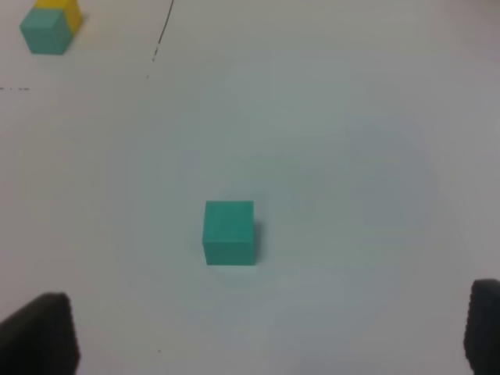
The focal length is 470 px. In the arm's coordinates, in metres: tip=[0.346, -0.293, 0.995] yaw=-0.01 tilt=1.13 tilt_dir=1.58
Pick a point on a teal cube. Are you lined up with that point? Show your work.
Teal cube: at (228, 228)
Spot straight below the gripper: below the image
Gap right in the image ≈ -0.022 m
Gap up in the image ≈ 0.172 m
Image right, in the arm's axes = (cos(yaw), sin(yaw)) = (cos(-0.01), sin(-0.01)) = (1.000, -0.010)
Image up, in the arm's axes = (-sin(yaw), cos(yaw)) = (0.010, 1.000)
Move = gap right * image right + gap up * image up = -0.022 * (1.000, -0.010) + 0.172 * (0.010, 1.000) = (-0.020, 0.172) m
New position = tip + move = (0.346, -0.293) + (-0.020, 0.172) = (0.326, -0.121) m
Length of the move = sqrt((-0.020)^2 + 0.172^2) = 0.173 m
Lined up (within 0.02 m)? 0.173 >= 0.02, so no
